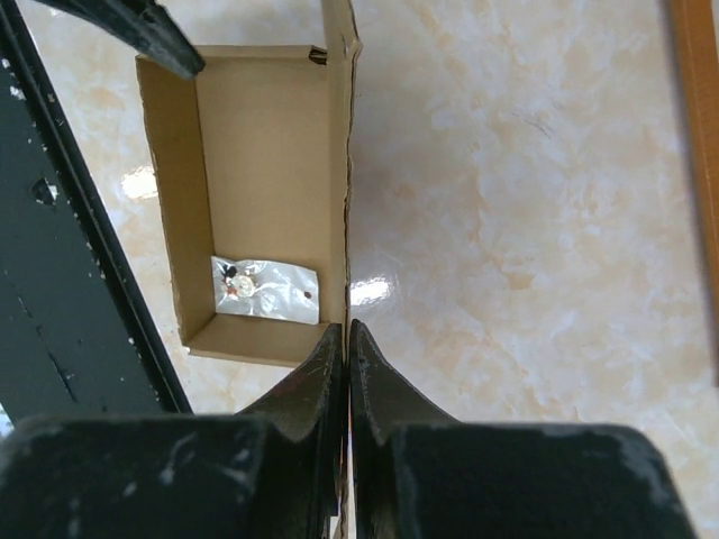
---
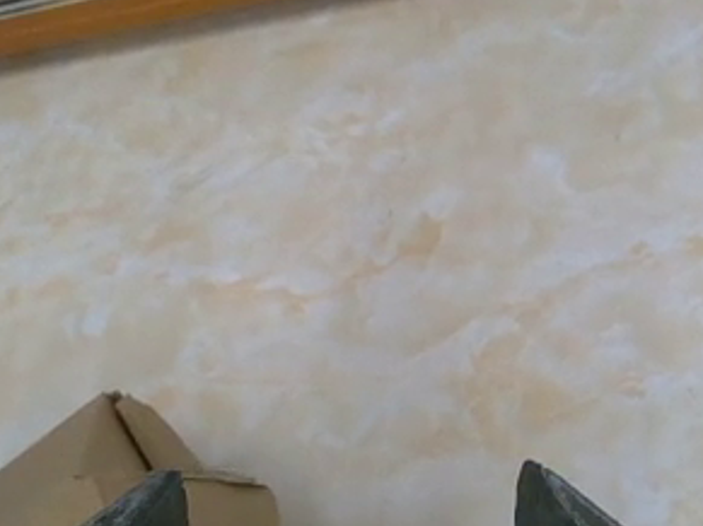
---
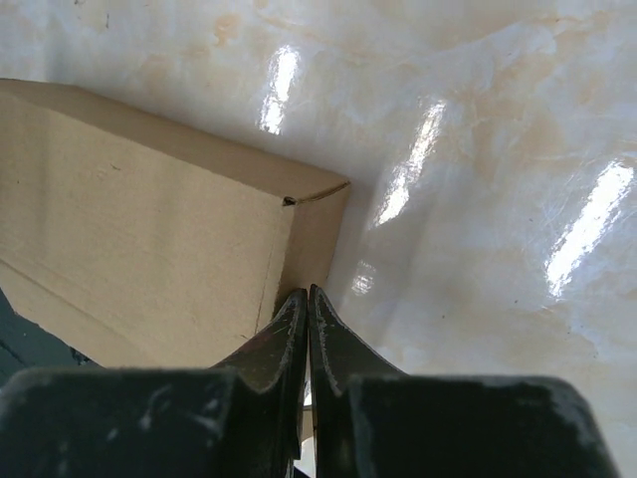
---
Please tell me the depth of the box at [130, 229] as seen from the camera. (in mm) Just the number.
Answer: 156
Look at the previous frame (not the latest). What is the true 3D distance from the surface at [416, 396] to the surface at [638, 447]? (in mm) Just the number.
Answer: 73
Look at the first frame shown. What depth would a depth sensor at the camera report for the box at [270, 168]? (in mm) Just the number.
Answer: 295
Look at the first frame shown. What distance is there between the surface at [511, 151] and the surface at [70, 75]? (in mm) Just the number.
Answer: 304
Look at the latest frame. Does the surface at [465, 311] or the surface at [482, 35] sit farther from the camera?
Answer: surface at [465, 311]
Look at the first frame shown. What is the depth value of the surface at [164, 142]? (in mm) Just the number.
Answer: 256
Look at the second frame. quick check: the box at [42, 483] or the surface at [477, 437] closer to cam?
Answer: box at [42, 483]
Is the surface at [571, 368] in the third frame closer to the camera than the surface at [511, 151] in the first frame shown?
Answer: yes
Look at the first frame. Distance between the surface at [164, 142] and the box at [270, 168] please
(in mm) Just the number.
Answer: 67
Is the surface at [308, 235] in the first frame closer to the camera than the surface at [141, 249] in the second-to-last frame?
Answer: yes
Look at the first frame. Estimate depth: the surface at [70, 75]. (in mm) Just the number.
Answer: 288
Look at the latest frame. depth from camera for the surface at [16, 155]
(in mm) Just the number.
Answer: 176
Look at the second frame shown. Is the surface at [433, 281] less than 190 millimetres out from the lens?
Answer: no
